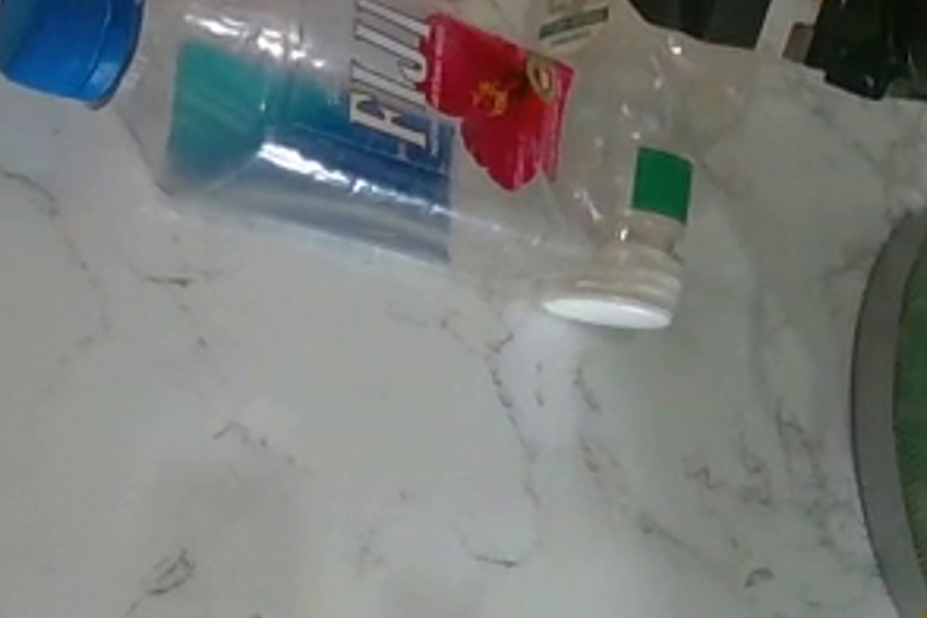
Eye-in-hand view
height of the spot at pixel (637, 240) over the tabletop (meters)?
0.031
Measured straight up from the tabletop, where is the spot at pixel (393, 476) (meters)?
0.000
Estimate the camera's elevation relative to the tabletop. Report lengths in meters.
0.270
